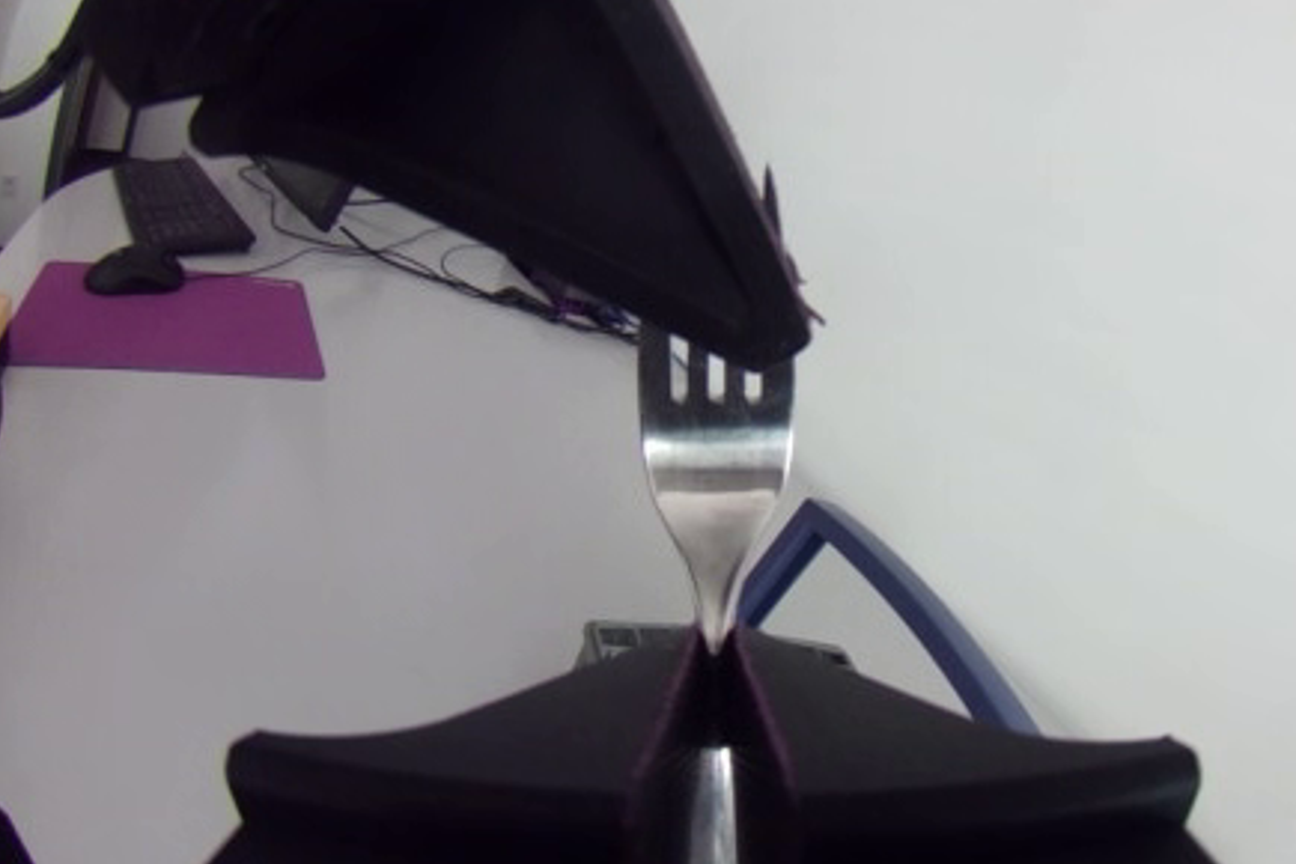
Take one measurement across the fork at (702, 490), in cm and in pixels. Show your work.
Real size ~ 2.1 cm
Opposite edges: (653, 490), (779, 490)
Size in the image = 779 - 653 = 126 px
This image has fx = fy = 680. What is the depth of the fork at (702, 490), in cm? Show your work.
Distance from the camera = focal length * real size / size in the image = 680 * 2.1 / 126 = 11.3 cm
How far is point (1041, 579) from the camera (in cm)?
66.5
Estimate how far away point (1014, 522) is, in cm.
69.1
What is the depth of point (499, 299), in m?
0.941
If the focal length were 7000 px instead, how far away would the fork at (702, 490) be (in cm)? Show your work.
Distance from the camera = focal length * real size / size in the image = 7000 * 2.1 / 126 = 116.7 cm
